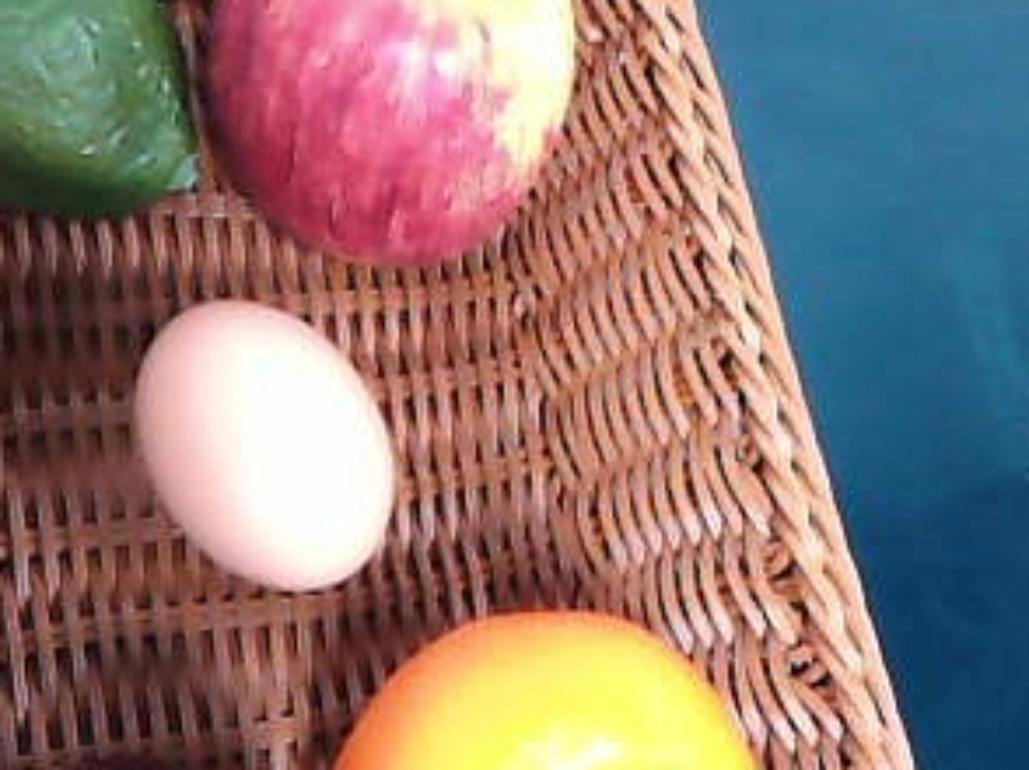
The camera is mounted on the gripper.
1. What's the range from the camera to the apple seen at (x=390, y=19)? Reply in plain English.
Roughly 28.6 centimeters.
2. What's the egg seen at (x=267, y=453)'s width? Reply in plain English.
Looks like 5.6 centimeters.
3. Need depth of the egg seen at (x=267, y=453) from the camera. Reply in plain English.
It's about 28.5 centimeters away.
